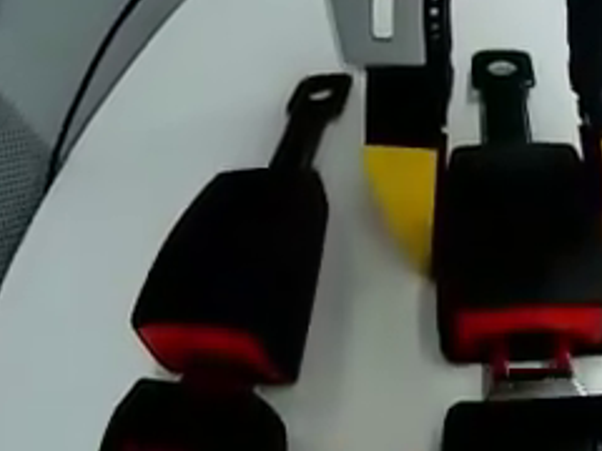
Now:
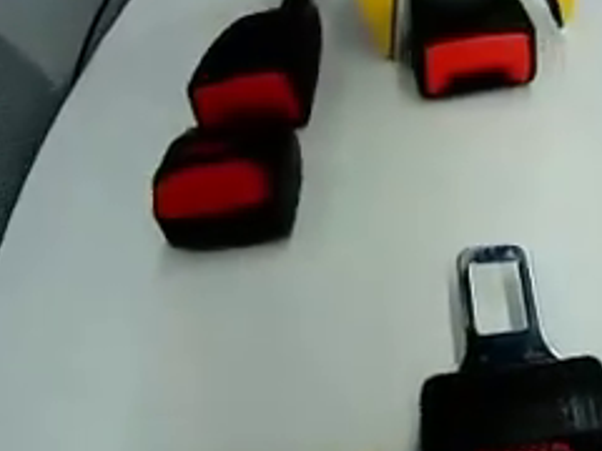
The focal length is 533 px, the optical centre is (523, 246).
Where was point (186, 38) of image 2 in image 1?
[170, 164]
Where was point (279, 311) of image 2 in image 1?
out of view
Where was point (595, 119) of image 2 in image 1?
out of view
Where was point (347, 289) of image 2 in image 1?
out of view
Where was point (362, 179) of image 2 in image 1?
out of view
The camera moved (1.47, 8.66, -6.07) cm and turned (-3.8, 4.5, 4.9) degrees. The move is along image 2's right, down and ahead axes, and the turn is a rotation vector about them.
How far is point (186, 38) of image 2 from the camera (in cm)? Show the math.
Same point in image 1: (170, 164)
Lens distortion: too large to triangulate
Depth ≈ 25.3 cm
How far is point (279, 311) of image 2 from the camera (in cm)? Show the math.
Same point in image 1: out of view, so can't triangulate
Depth ≈ 15.9 cm
